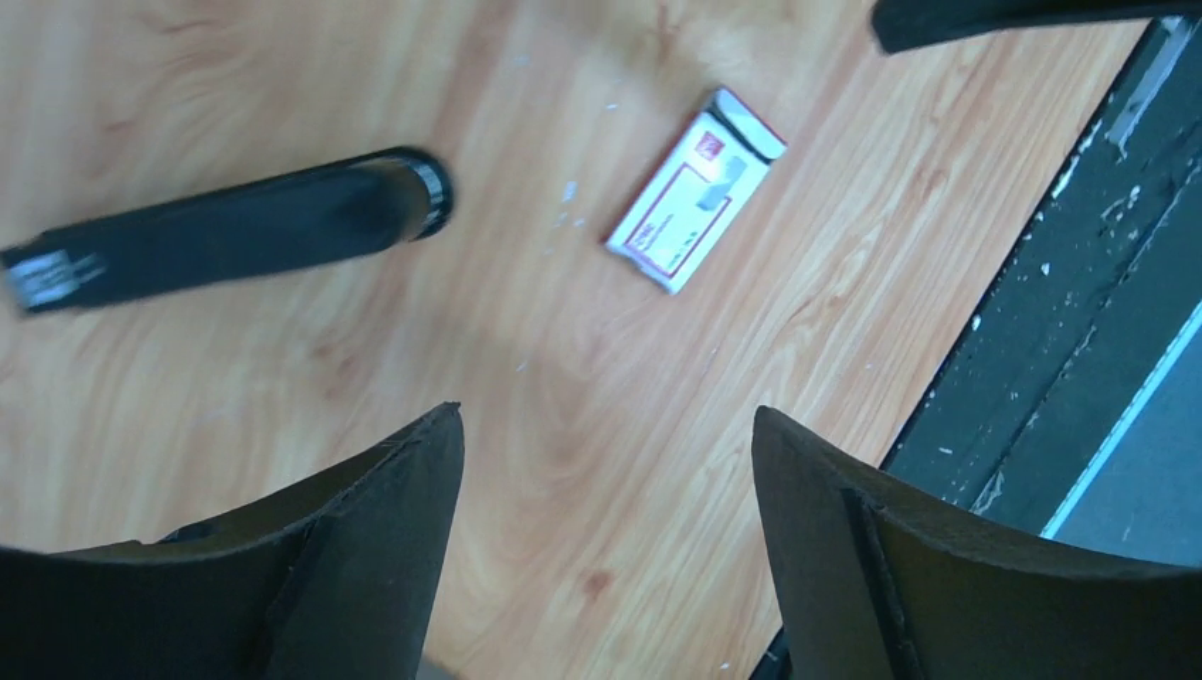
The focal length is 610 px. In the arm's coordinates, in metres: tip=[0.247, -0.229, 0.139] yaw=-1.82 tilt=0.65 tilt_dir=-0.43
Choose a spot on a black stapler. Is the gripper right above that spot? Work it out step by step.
Black stapler: at (243, 234)
Going straight down, the gripper lands at: (567, 311)
Error right in the picture ≈ -0.104 m
Error up in the picture ≈ 0.039 m
Picture right, in the arm's axes = (cos(yaw), sin(yaw)) = (cos(-1.82), sin(-1.82)) = (-0.247, -0.969)
Picture up, in the arm's axes = (-sin(yaw), cos(yaw)) = (0.969, -0.247)
Move = error right * picture right + error up * picture up = -0.104 * (-0.247, -0.969) + 0.039 * (0.969, -0.247) = (0.063, 0.091) m
Target = tip + move = (0.247, -0.229) + (0.063, 0.091) = (0.310, -0.138) m
Length of the move = sqrt(0.063^2 + 0.091^2) = 0.111 m
Lined up (within 0.02 m)? 0.111 >= 0.02, so no
